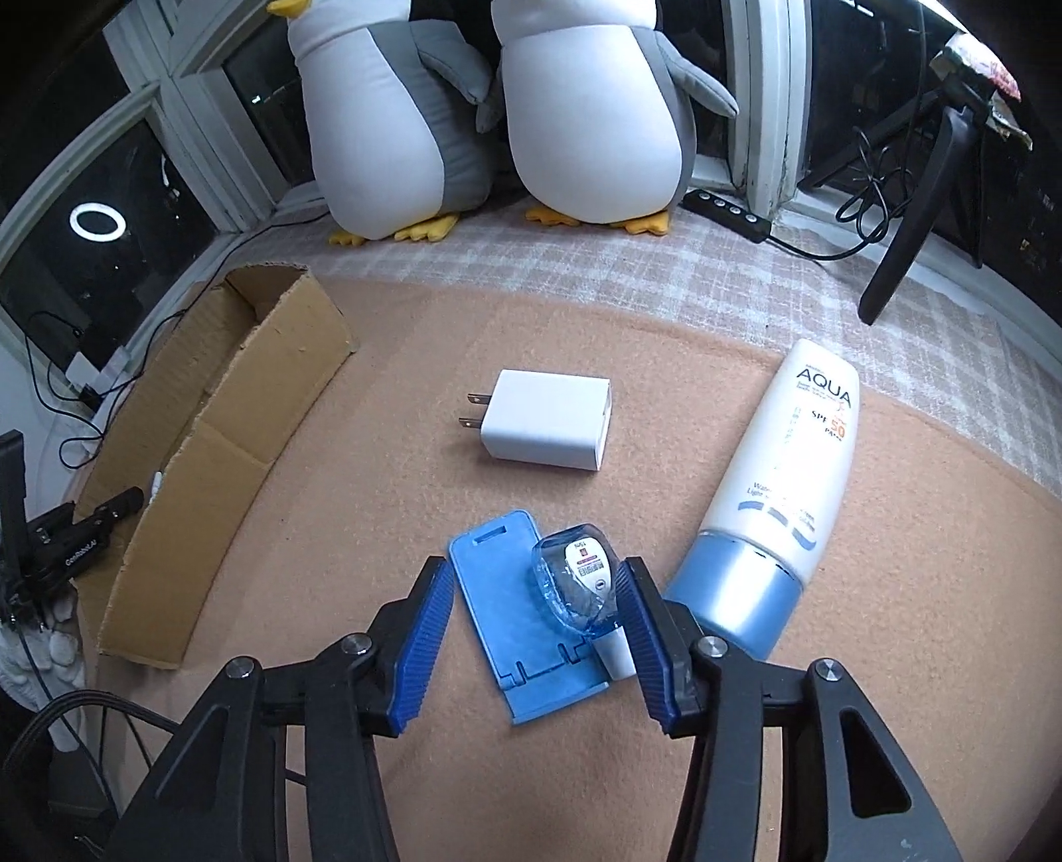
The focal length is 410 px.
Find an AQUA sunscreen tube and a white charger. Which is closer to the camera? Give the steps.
AQUA sunscreen tube: pixel (777, 491), depth: about 11.9 cm
White charger: pixel (548, 428), depth: about 15.5 cm
Depths: 11.9 < 15.5
Closer to the camera: AQUA sunscreen tube
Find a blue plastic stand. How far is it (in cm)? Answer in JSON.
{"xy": [525, 624], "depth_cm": 14.0}
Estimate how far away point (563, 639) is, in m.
0.135
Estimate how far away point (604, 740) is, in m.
0.118
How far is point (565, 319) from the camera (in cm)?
21.1
